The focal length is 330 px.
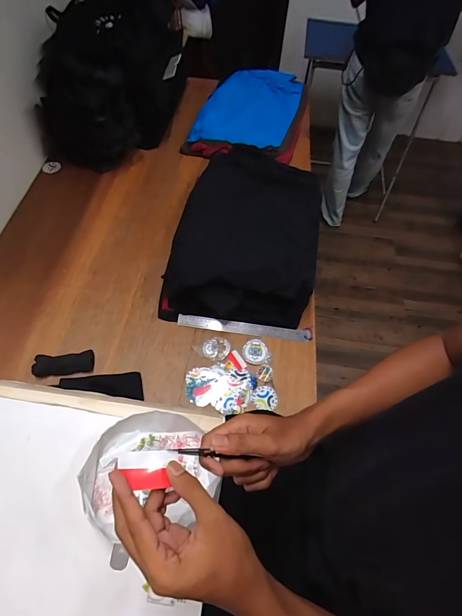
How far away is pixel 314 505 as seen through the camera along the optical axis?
484 millimetres

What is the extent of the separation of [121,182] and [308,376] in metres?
0.82

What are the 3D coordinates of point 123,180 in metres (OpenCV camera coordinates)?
(-0.346, -0.410, 1.065)

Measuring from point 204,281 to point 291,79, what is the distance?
109.4 cm

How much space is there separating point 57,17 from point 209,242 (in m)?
0.94

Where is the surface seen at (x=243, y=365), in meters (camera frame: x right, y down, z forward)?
(0.030, 0.135, 0.776)

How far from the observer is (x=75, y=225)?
3.140 ft

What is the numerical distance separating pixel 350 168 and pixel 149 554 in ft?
6.33

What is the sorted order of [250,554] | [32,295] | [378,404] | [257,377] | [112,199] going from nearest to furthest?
[250,554]
[378,404]
[257,377]
[32,295]
[112,199]

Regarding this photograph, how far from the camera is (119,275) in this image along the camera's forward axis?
2.921 feet

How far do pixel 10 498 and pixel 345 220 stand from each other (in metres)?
2.17

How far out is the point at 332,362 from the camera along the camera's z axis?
64.60 inches

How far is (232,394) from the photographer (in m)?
0.74

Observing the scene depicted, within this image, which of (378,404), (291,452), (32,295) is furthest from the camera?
(32,295)

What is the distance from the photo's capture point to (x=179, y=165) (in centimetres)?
112.6

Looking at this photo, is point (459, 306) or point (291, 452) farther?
point (459, 306)

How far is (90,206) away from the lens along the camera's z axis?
989mm

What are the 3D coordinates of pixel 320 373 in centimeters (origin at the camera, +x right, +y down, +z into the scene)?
(43.8, 32.1, 161.8)

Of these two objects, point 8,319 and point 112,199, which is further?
point 112,199

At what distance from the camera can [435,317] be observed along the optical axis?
6.090 feet

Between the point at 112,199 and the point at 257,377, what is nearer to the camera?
the point at 257,377

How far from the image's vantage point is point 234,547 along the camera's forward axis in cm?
28.1

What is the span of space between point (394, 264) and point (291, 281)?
1.58 meters
